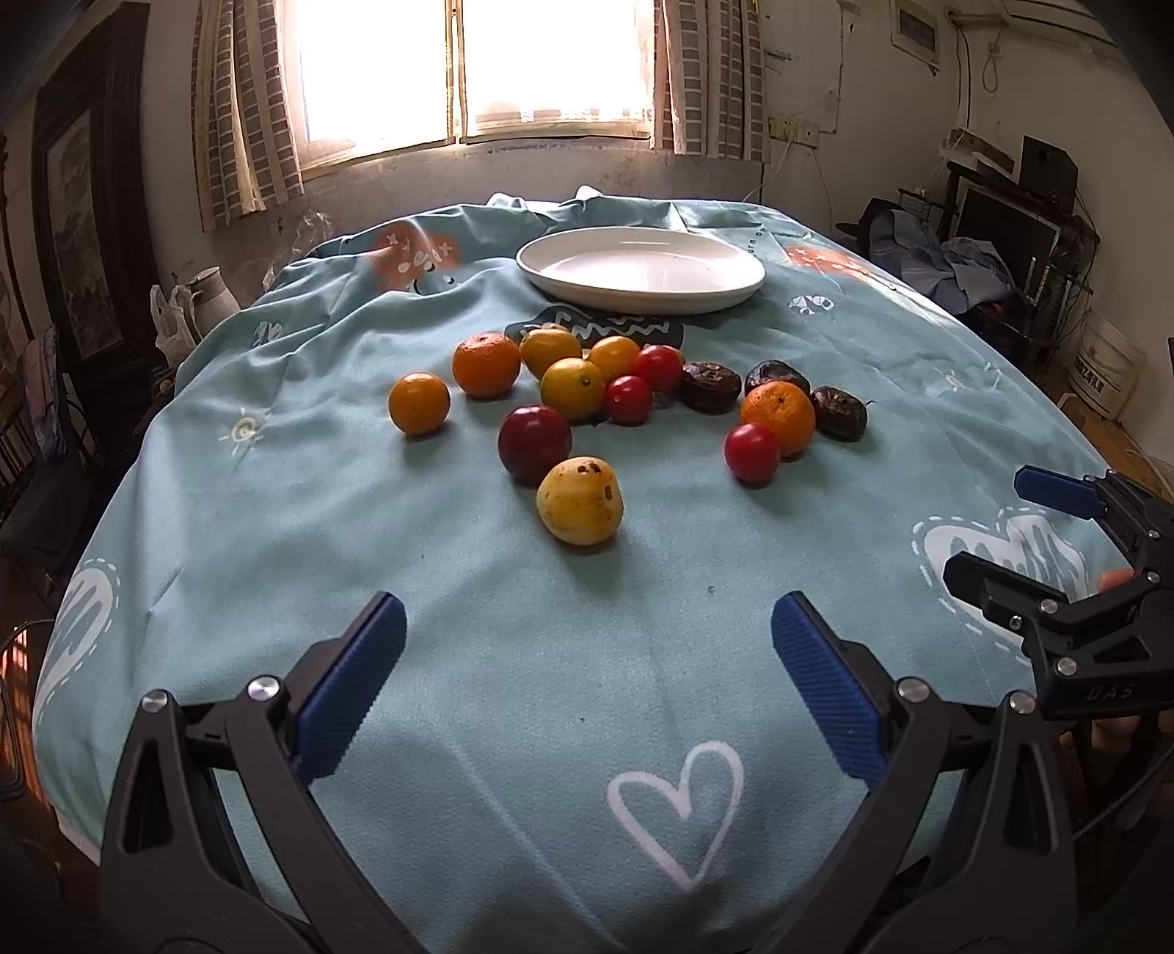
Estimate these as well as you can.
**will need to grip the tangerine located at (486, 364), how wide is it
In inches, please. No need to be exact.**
approx. 2 in

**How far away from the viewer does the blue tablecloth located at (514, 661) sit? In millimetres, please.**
approx. 157 mm

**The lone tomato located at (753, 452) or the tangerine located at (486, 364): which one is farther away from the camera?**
the tangerine

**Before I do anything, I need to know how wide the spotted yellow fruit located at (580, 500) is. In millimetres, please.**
approx. 38 mm

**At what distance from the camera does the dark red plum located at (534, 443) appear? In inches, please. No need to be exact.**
approx. 9 in

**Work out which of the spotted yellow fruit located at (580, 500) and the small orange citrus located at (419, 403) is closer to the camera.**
the spotted yellow fruit

